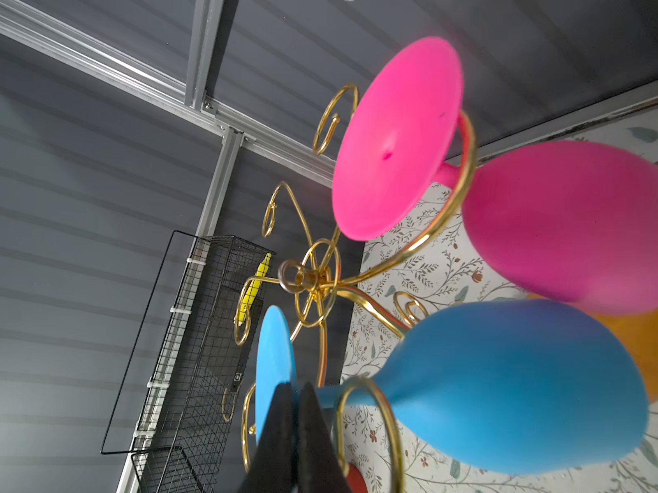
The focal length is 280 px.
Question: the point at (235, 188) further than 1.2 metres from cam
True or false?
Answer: False

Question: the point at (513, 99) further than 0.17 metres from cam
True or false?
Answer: True

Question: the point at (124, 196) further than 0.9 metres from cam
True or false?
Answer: False

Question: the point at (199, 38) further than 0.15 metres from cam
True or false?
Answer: True

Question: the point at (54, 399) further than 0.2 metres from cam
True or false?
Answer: True

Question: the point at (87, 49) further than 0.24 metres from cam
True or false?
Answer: True

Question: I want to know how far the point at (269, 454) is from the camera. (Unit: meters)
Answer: 0.063

